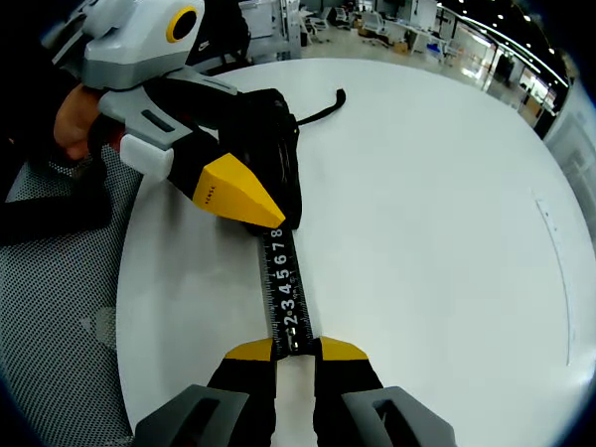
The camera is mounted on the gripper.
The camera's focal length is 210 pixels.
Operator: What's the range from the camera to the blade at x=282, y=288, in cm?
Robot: 12
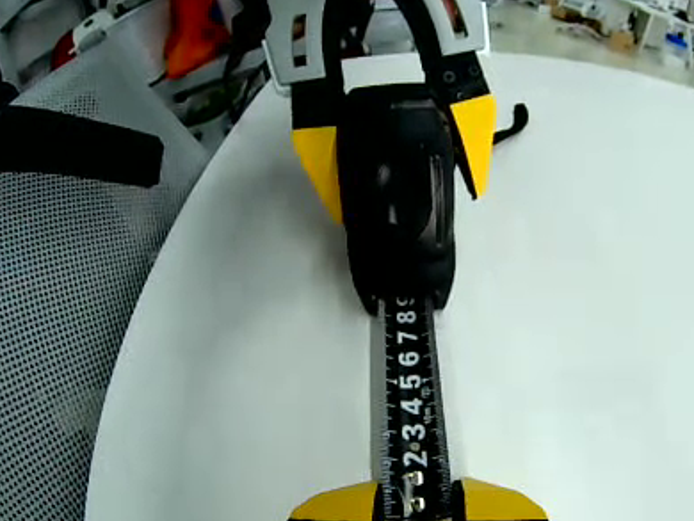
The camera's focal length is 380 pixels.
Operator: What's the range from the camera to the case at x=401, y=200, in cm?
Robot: 15
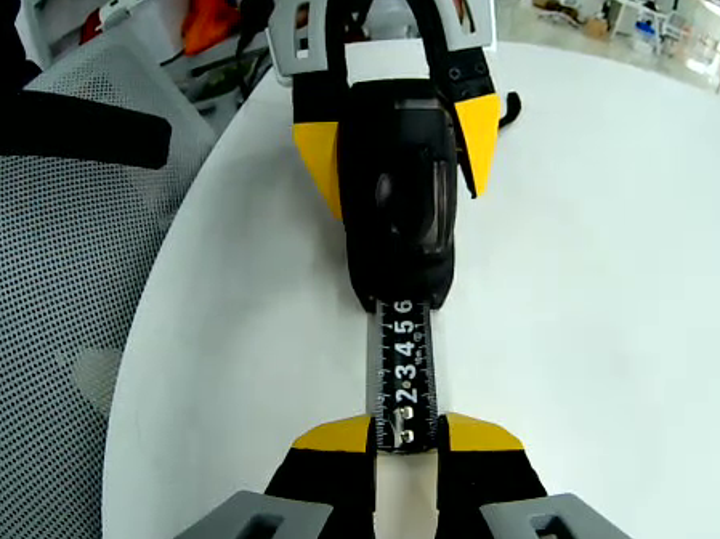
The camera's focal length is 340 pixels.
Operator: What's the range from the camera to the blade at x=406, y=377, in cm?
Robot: 12
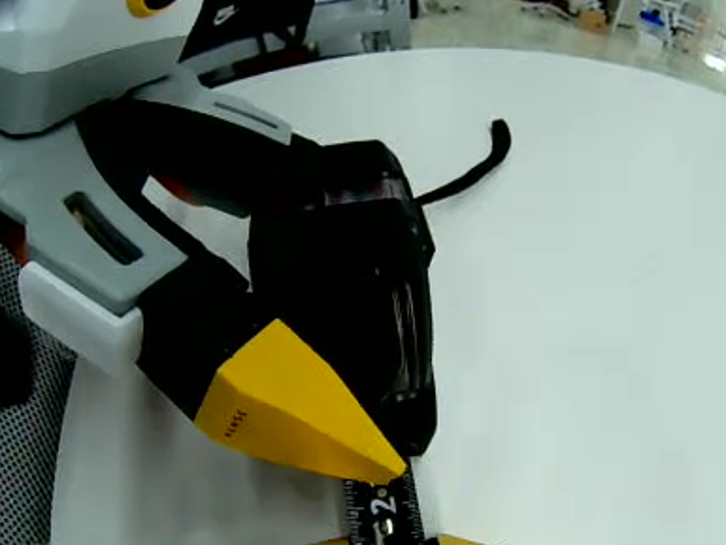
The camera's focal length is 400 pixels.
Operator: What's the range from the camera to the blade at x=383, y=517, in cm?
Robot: 10
